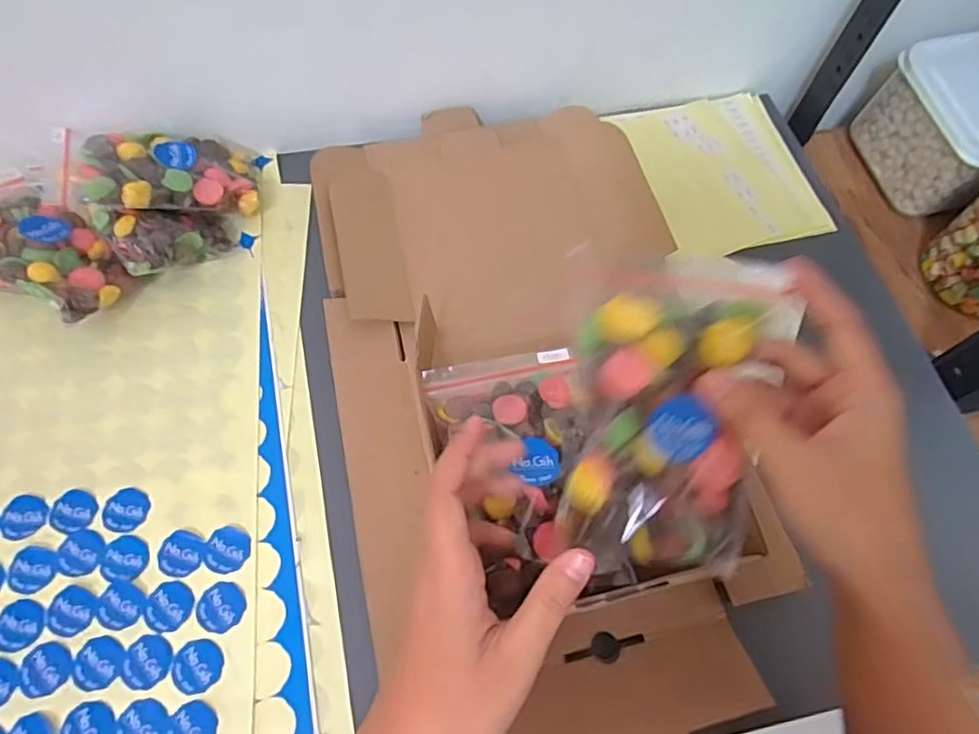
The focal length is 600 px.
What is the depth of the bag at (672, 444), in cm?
26.6
